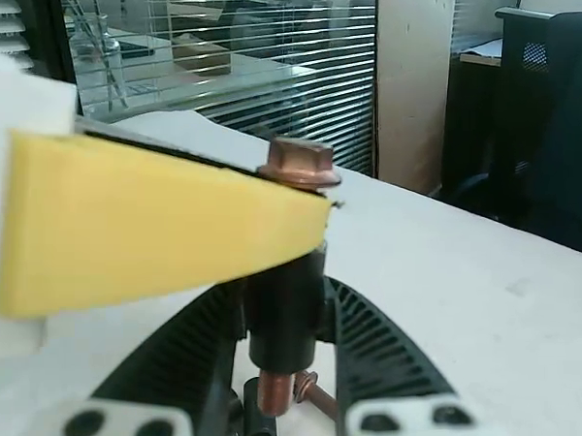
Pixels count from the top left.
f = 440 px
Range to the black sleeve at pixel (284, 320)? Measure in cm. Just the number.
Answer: 12.1
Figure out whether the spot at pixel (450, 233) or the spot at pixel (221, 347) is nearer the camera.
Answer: spot at pixel (221, 347)
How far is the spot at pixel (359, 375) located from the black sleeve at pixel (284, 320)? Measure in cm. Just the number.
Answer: 3.8
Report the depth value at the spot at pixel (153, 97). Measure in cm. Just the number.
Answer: 112.4
